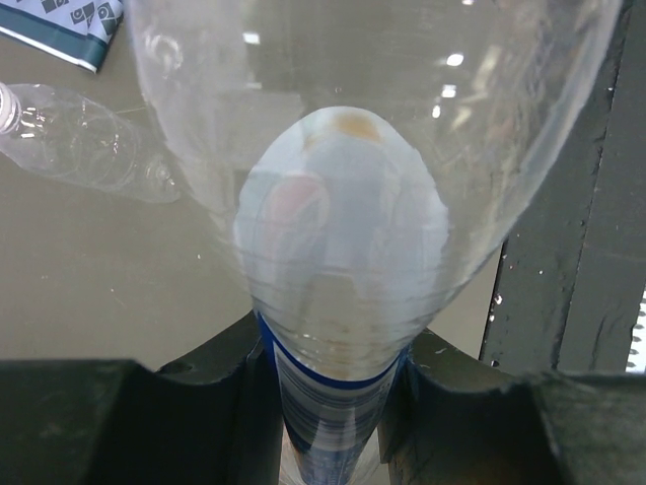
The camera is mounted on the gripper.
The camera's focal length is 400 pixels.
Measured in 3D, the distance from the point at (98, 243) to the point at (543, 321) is 44.9 centimetres.
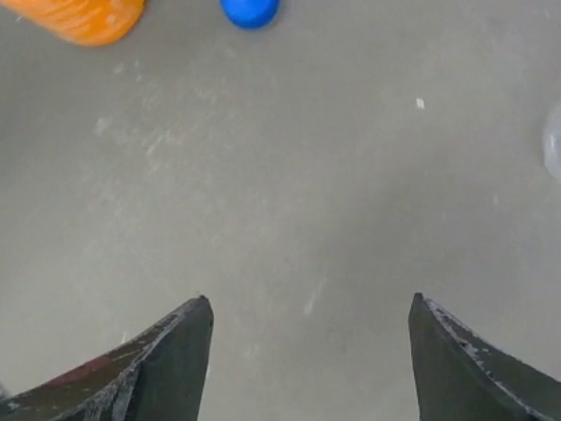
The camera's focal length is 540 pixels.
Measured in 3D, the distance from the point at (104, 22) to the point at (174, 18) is 3.9 centimetres.
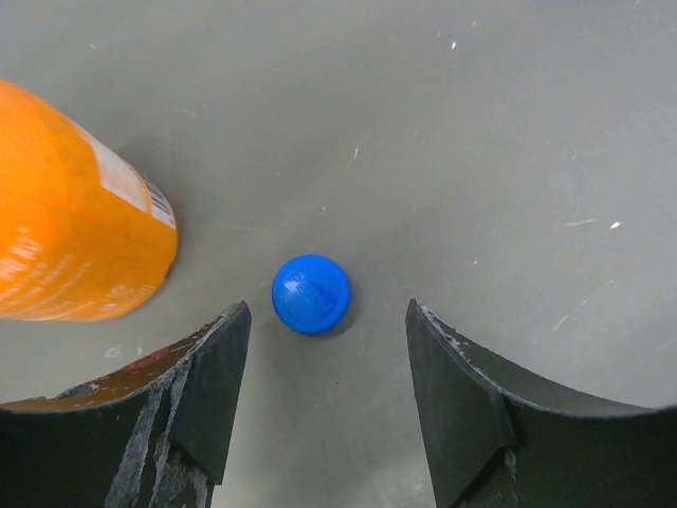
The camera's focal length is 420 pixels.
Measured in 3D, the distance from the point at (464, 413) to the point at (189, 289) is 12.1 centimetres.
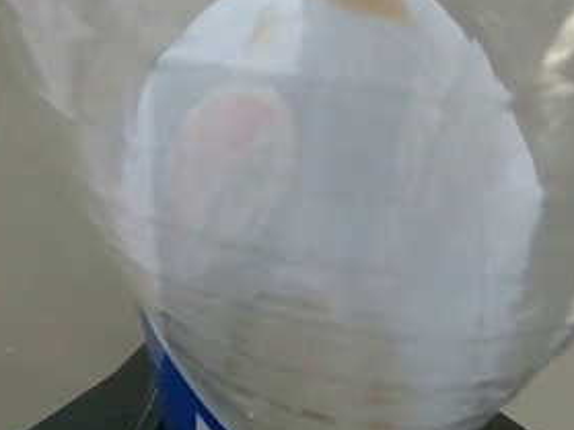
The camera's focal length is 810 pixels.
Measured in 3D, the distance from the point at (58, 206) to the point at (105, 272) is 4.2 centimetres.
